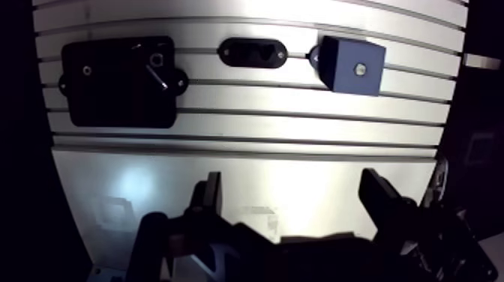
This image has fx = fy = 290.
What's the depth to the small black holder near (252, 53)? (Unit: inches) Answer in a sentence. The camera is separated from the small black holder near (252, 53) by 16.3 in.
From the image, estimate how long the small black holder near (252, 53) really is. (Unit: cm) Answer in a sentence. The length of the small black holder near (252, 53) is about 10.6 cm.
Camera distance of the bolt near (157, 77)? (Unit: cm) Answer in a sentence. The camera is separated from the bolt near (157, 77) by 42.8 cm.
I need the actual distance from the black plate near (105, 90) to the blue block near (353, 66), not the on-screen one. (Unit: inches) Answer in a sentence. The real-world distance between the black plate near (105, 90) and the blue block near (353, 66) is approximately 15.3 in.
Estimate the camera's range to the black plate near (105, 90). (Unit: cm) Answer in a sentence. Relative to the camera, the black plate near (105, 90) sits at a depth of 43.8 cm.
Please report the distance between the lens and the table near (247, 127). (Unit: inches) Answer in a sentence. Looking through the camera, the table near (247, 127) is about 19.0 in away.
